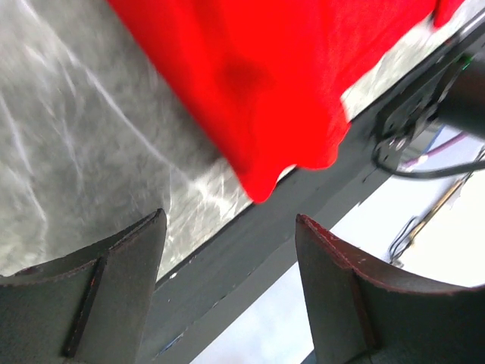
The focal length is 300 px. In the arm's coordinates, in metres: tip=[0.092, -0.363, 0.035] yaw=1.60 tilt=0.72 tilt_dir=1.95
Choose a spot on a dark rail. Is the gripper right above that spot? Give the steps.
Dark rail: at (249, 258)
Going straight down, the gripper lands at: (202, 194)
Offset right in the picture ≈ 0.036 m
Offset up in the picture ≈ -0.081 m
Picture right, in the arm's axes = (cos(yaw), sin(yaw)) = (cos(1.60), sin(1.60)) = (-0.029, 1.000)
Picture up, in the arm's axes = (-sin(yaw), cos(yaw)) = (-1.000, -0.029)
Move = offset right × picture right + offset up × picture up = 0.036 × (-0.029, 1.000) + (-0.081) × (-1.000, -0.029) = (0.080, 0.038) m
Goal = tip + move = (0.092, -0.363) + (0.080, 0.038) = (0.172, -0.325) m
Length of the move = √(0.080² + 0.038²) = 0.089 m
Lined up (within 0.02 m)? 0.089 ≥ 0.02, so no
